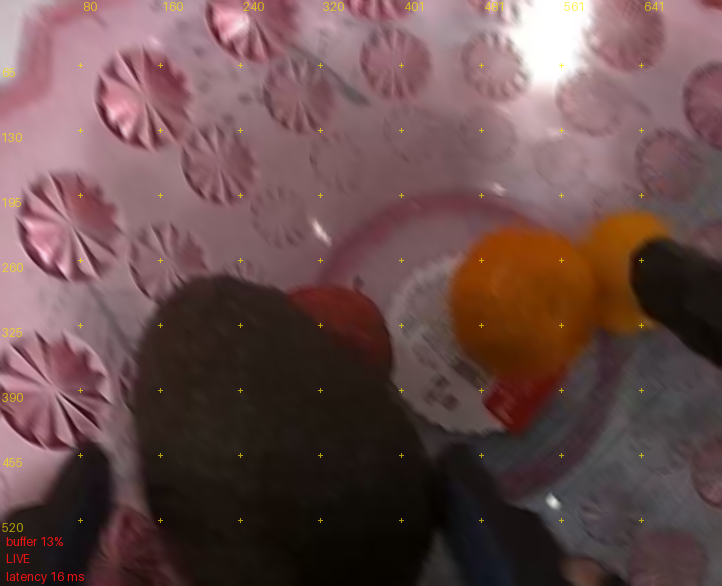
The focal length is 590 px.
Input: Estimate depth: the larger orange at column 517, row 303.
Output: 0.141 m.
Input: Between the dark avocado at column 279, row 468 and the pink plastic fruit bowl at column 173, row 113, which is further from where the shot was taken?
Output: The pink plastic fruit bowl.
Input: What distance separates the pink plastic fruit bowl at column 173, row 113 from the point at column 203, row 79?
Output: 0.014 m.
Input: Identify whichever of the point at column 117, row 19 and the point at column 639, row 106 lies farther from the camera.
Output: The point at column 639, row 106.
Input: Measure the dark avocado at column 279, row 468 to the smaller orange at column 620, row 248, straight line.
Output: 0.117 m.
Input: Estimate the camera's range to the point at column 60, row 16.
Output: 0.131 m.
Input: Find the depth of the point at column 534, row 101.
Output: 0.187 m.
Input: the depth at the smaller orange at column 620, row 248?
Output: 0.153 m.
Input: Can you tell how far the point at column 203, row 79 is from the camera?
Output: 0.161 m.
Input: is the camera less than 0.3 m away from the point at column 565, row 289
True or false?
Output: True.
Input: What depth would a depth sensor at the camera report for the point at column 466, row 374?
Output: 0.168 m.
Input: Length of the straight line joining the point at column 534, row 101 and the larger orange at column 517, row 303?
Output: 0.084 m.
